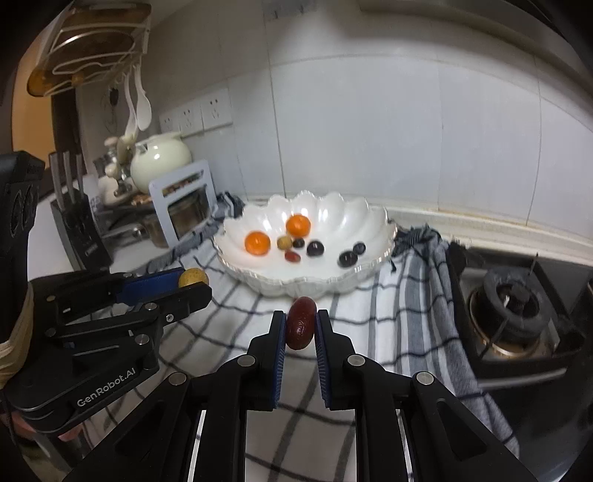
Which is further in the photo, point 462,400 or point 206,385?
point 462,400

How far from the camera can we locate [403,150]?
0.371m

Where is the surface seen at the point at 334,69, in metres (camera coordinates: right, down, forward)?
(0.065, -0.348, 0.320)

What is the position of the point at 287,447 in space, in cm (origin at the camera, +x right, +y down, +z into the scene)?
(-1.1, 16.7, 14.6)

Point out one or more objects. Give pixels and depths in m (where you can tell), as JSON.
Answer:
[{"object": "tan fruit", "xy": [192, 276], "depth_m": 0.141}, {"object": "white stand", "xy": [162, 207], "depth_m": 0.383}, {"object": "knife block", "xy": [78, 223]}, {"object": "gas hob", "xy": [512, 308]}, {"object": "bowl", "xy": [337, 275]}, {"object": "dark red oval fruit", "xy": [301, 328], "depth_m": 0.116}]

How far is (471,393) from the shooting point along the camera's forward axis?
12.7 centimetres

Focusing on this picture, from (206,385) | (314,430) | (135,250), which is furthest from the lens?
(135,250)

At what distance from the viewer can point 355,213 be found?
42.0 centimetres

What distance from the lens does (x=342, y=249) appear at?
38.7cm

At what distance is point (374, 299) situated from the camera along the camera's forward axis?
28.2 centimetres

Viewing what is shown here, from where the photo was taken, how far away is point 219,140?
47.7 cm

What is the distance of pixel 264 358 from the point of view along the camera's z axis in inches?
3.16

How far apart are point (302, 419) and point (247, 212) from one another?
357mm

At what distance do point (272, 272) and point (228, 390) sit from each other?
28.9cm

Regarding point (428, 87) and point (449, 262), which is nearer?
point (449, 262)

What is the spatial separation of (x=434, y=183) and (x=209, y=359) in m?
0.479

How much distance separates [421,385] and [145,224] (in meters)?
0.577

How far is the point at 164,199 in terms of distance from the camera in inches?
15.12
